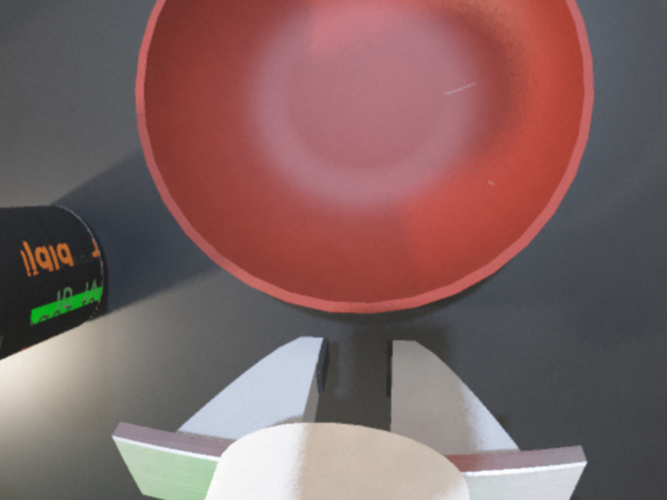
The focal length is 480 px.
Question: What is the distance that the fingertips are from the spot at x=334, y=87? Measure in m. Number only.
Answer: 0.089

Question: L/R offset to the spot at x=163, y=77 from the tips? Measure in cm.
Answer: 6.3 to the left

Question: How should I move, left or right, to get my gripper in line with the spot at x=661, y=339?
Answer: right

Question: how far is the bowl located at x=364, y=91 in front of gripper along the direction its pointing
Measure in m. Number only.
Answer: 0.048

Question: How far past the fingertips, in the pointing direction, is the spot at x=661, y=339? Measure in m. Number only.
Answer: 0.021

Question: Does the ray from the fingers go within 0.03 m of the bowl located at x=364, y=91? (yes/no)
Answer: no

